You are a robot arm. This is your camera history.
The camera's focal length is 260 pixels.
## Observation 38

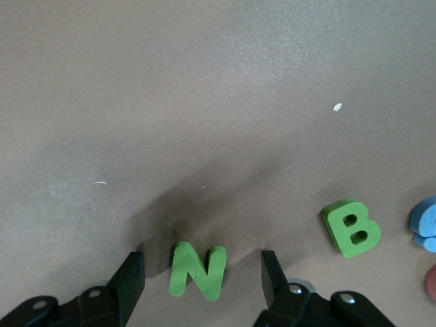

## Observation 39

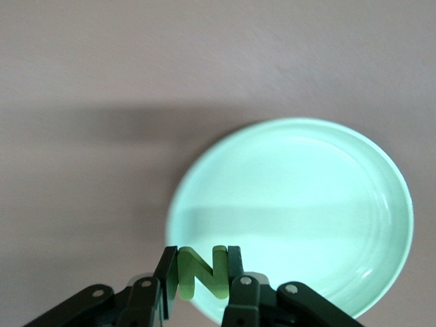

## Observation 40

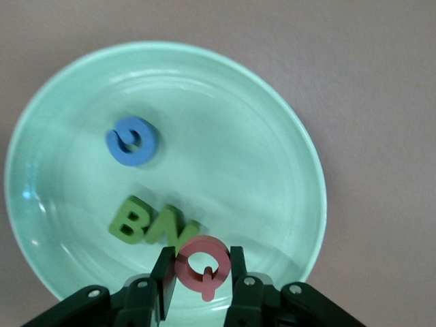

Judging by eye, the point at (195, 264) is 18.8 centimeters from the camera.
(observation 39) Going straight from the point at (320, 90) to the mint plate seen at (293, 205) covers 9.6 centimeters.
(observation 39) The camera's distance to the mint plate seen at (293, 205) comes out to 22.3 centimeters.
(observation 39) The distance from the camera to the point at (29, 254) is 23.9 centimeters.
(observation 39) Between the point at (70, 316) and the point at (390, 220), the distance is 22.9 centimeters.
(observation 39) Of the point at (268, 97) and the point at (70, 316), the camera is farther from the point at (268, 97).
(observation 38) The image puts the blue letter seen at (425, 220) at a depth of 14.5 centimeters.
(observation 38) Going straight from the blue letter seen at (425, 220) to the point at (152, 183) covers 15.3 centimeters.
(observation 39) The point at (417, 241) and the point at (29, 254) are 35.4 centimeters apart.
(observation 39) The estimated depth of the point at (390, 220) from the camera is 21.4 centimeters.
